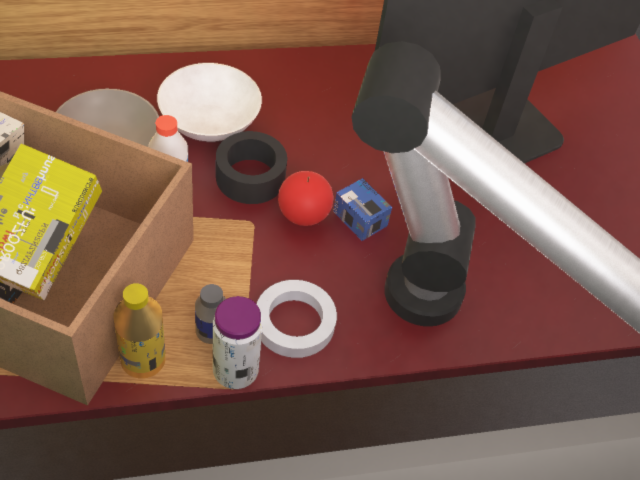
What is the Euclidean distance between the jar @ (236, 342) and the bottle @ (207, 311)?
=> 0.10 m
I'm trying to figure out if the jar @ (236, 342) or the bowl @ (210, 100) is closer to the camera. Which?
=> The jar
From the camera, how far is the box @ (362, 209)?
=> 1.35 m
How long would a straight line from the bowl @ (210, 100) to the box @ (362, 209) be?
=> 0.36 m
